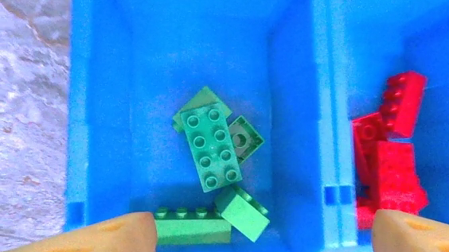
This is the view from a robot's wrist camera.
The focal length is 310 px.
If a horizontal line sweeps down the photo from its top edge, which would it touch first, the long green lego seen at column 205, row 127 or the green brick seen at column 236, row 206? the long green lego
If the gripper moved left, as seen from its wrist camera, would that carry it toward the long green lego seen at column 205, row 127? yes
